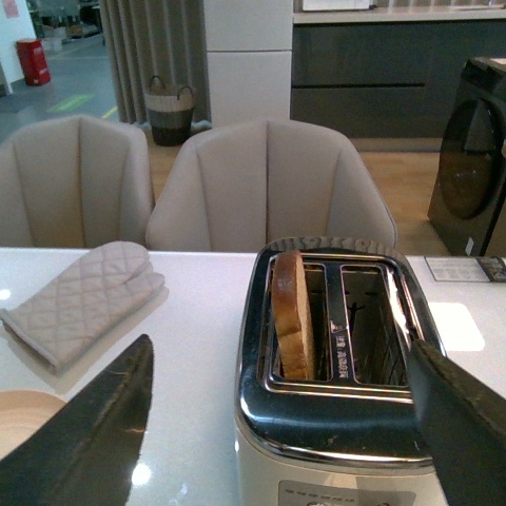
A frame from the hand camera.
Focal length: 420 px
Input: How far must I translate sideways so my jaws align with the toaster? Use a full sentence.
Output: For the fingers to line up with the toaster, the hand should shift 0.043 m right.
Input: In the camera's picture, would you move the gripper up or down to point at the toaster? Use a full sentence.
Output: In image space, the end effector points at the toaster after moving down.
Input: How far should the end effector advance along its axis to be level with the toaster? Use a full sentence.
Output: Ignoring sideways offset, the toaster is ahead of the fingertips along the gripper's pointing direction by 0.086 m.
